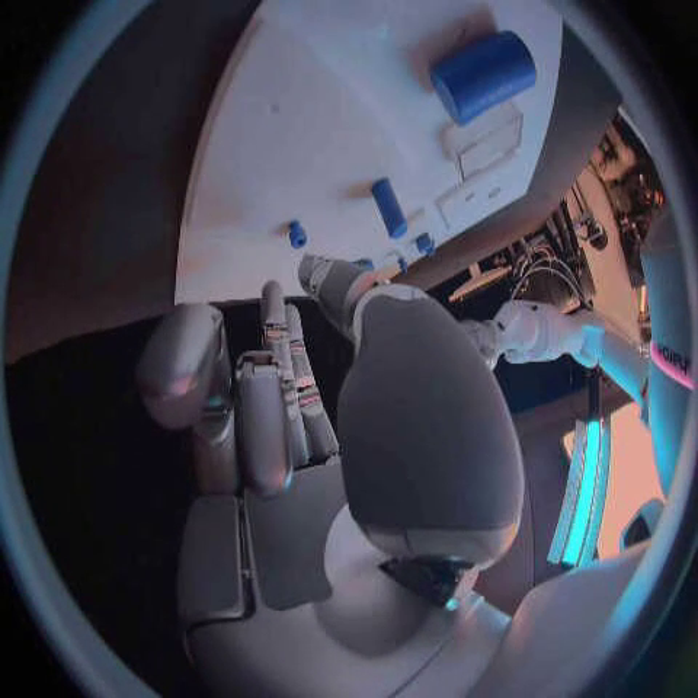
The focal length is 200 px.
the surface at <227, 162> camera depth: 74 mm
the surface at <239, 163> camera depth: 79 mm
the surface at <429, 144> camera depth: 116 mm
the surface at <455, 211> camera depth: 216 mm
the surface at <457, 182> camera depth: 169 mm
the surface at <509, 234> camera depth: 425 mm
